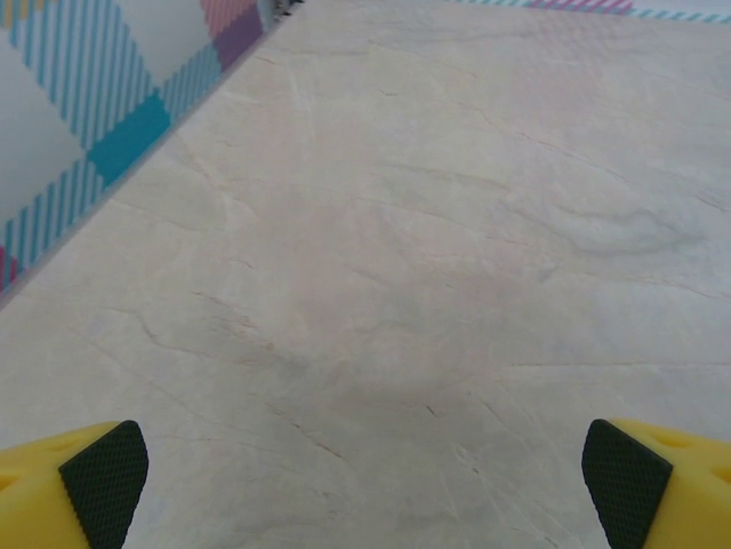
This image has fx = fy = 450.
Operator: Which is the more distant of point (346, 472) and point (412, 193)?
Robot: point (412, 193)
Operator: Give the depth of point (525, 153) relative to the camera. Report lengths in millimeters. A rough figure will do. Digits only.
Robot: 270
Operator: What's the depth to point (618, 506)? Report lengths in millimeters. A rough figure will do. Digits only.
Robot: 83
